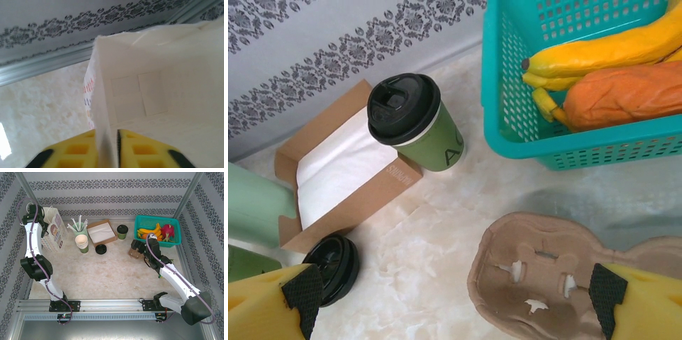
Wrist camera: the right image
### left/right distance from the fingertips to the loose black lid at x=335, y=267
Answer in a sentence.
The left/right displacement of the loose black lid at x=335, y=267 relative to the tool tip is 6.0 inches to the left.

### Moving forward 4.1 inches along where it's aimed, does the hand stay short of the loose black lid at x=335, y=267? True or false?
True.

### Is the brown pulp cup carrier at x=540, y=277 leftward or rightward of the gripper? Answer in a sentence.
The side of the gripper that the brown pulp cup carrier at x=540, y=277 is on is the right.

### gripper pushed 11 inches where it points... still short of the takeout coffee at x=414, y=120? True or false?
False.

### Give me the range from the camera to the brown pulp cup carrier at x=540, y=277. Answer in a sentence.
The image puts the brown pulp cup carrier at x=540, y=277 at a depth of 10.4 inches.

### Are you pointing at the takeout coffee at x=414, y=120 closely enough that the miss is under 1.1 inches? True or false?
False.

